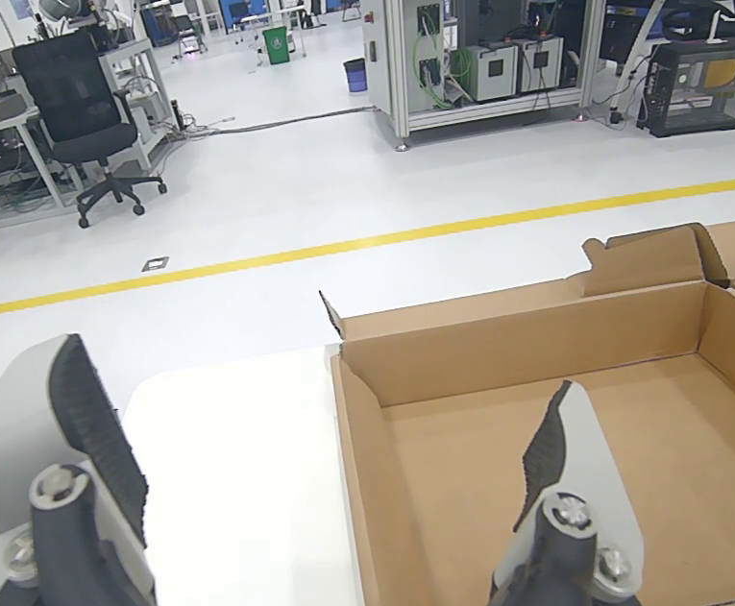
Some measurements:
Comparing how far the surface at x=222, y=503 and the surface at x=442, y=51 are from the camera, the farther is the surface at x=442, y=51.
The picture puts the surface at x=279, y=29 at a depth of 581.3 centimeters.
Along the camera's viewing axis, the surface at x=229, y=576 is 29.4 centimeters out.
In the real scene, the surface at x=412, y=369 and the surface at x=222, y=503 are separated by 19.4 centimeters, point to point.
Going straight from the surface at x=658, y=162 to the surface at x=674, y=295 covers 251.0 centimeters.
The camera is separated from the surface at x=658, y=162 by 250.0 centimeters.
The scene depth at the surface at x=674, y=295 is 40.5 centimeters.
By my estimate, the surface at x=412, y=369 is 39.7 centimeters from the camera.
